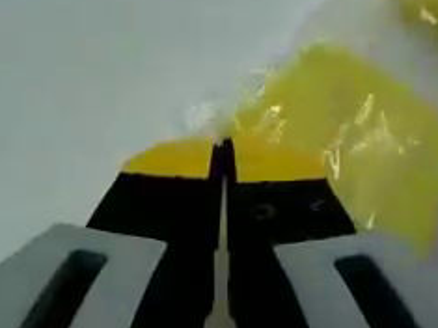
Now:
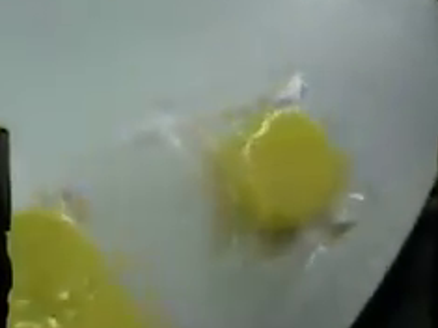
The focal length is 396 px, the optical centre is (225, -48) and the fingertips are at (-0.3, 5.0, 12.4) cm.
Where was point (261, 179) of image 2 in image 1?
out of view
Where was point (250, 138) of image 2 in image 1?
out of view
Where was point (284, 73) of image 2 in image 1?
out of view
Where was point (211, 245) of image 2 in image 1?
[430, 55]
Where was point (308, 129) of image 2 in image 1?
out of view
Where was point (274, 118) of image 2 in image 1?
out of view
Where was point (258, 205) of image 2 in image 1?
out of view
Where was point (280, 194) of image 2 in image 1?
out of view
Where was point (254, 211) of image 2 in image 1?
out of view
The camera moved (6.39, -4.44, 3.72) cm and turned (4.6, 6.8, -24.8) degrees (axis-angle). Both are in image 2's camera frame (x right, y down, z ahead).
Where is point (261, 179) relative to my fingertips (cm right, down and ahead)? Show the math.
In image 1: out of view, so can't triangulate
Estimated depth ≈ 18.5 cm
Right of the camera ≈ 2.0 cm
Down from the camera ≈ 12.1 cm
From the fingertips = (right, down, depth) - fingertips = (2.0, 12.1, 18.5) - (-0.3, 5.0, 12.4) = (2.3, 7.1, 6.1) cm
Would the fingertips close on that exact spot? no
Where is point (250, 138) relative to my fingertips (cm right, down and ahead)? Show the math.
In image 1: out of view, so can't triangulate
Estimated depth ≈ 20.5 cm
Right of the camera ≈ 1.4 cm
Down from the camera ≈ 10.5 cm
From the fingertips = (right, down, depth) - fingertips = (1.4, 10.5, 20.5) - (-0.3, 5.0, 12.4) = (1.7, 5.5, 8.1) cm
Would the fingertips close on that exact spot? no
